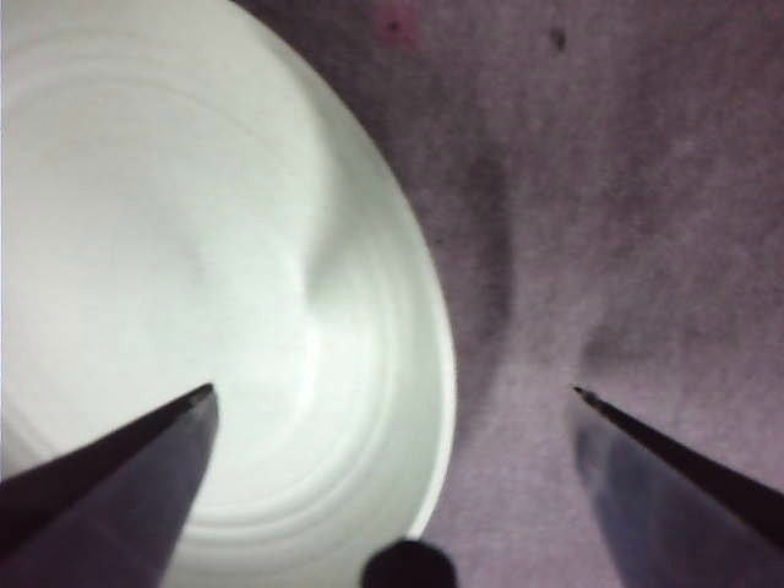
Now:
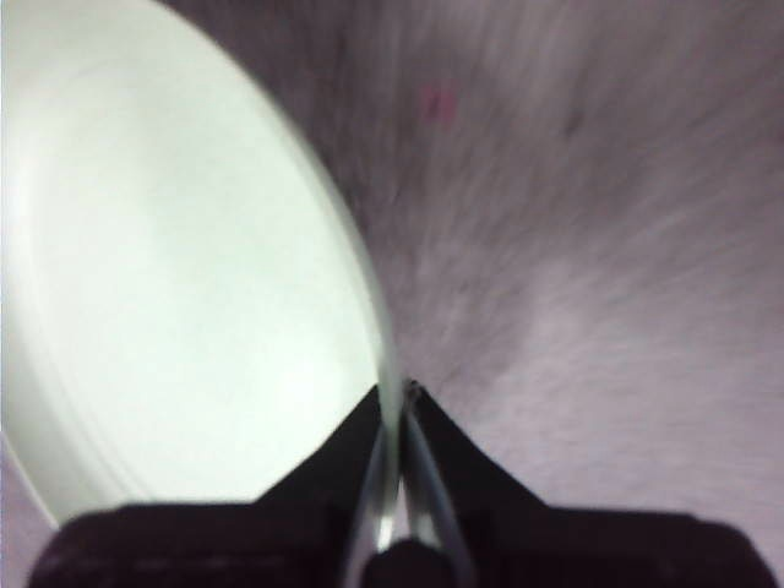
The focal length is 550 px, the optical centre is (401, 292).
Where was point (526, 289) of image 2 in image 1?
[510, 243]
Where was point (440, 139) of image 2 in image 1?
[402, 68]
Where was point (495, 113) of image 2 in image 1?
[465, 32]
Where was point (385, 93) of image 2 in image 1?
[333, 15]
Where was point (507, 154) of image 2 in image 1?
[482, 83]
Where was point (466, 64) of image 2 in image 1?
out of view
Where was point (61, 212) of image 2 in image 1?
out of view
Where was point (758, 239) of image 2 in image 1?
out of view
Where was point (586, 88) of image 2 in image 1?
out of view
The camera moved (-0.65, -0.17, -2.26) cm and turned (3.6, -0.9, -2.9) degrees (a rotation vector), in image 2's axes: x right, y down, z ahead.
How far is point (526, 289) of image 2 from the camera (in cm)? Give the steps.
Match in image 1: (510, 243)
Lens distortion: small
With the camera's turn undone = (510, 243) rotated by (-3.6, 0.9, 2.9) degrees = (520, 283)
Disparity in x = 520 - 526 = -6 px, too small to triangulate
Depth by eye ≈ 17.2 cm
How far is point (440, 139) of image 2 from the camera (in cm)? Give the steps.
Match in image 1: (402, 68)
Lens distortion: small
With the camera's turn undone = (402, 68) rotated by (-3.6, 0.9, 2.9) degrees = (421, 108)
Disparity in y = 108 - 139 = -31 px
Pixels from centre = 108 - 292 = -184 px
Depth = (focal length × move down - pixels from centre × move ahead) / disparity = (550 × (-0.17) - (-184) × (-2.26)) / (-31) = (-93.5 - 415.84) / (-31) = -509.34 / (-31) = 16.4 cm
